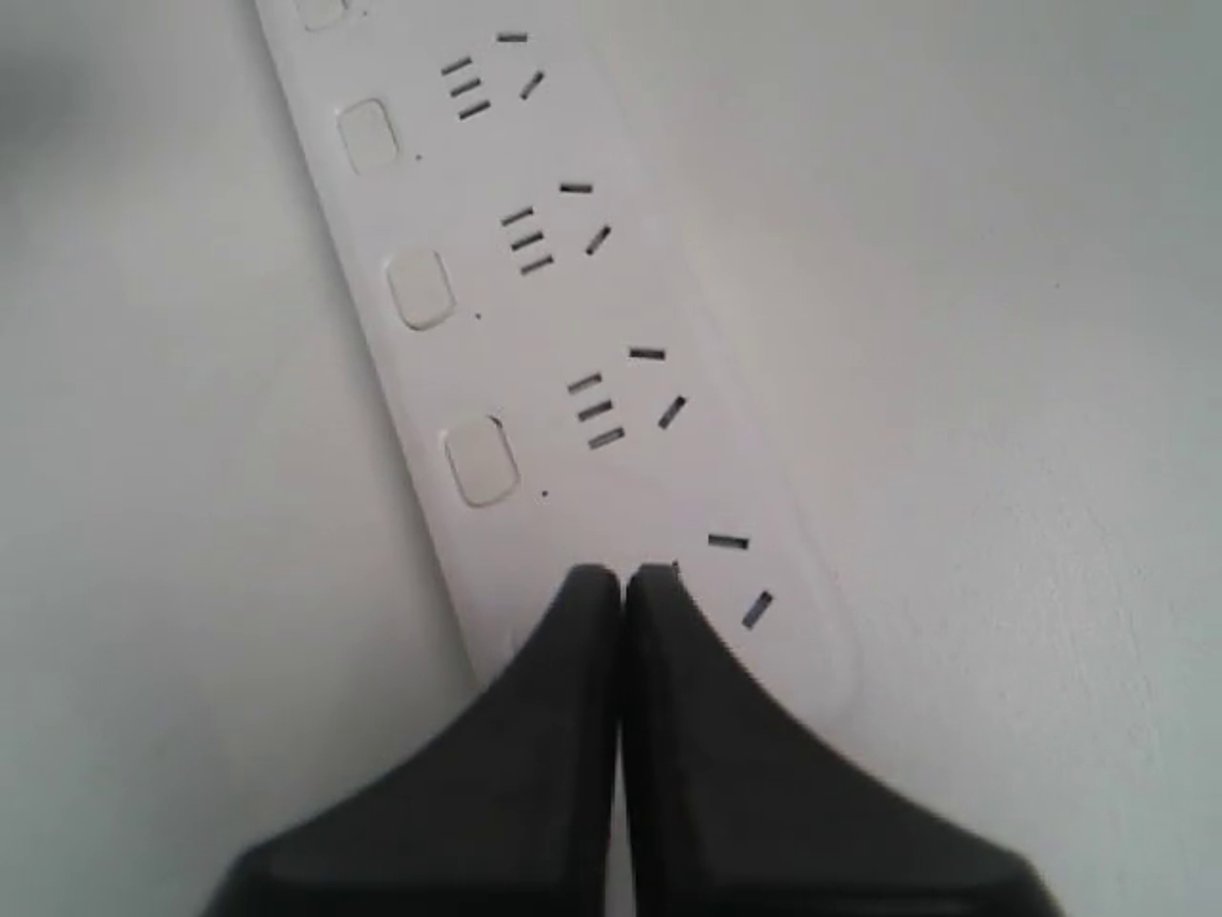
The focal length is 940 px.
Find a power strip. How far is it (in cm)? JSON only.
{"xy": [575, 428], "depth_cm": 19.3}
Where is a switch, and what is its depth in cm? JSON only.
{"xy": [478, 447], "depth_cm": 19.5}
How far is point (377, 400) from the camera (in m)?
0.232
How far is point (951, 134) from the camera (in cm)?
22.6
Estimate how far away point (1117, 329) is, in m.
0.208
